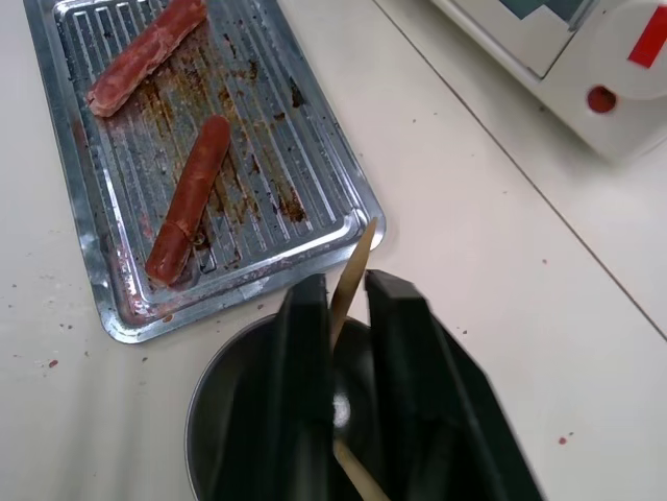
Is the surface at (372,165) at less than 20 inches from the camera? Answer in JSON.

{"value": true}

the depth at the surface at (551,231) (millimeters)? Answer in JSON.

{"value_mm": 227}

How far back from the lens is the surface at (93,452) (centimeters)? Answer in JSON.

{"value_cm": 18.6}

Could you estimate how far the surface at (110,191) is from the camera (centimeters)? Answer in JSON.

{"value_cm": 22.4}

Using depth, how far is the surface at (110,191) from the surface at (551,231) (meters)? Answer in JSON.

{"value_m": 0.242}

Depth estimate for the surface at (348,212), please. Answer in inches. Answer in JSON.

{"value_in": 8.8}

